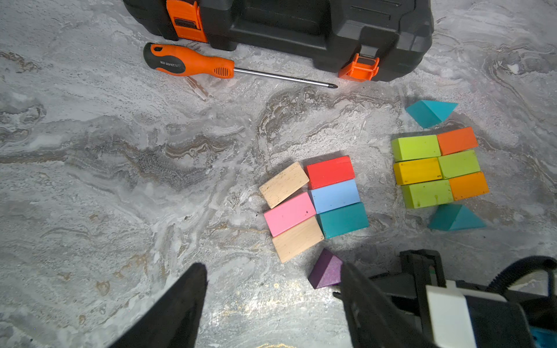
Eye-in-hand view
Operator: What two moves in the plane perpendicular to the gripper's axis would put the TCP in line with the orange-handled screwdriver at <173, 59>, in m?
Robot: It's 0.124 meters left and 0.087 meters up.
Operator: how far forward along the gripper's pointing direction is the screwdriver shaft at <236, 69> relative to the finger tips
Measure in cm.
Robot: It's 23.4 centimeters.
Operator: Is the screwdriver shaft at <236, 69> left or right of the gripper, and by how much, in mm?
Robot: Around 52 millimeters left.
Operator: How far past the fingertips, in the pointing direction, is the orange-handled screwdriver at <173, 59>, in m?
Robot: About 0.205 meters along the axis.
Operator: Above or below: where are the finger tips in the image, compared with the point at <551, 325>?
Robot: The finger tips appear above the point at <551, 325> in the image.
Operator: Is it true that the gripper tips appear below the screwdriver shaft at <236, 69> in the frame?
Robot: Yes.
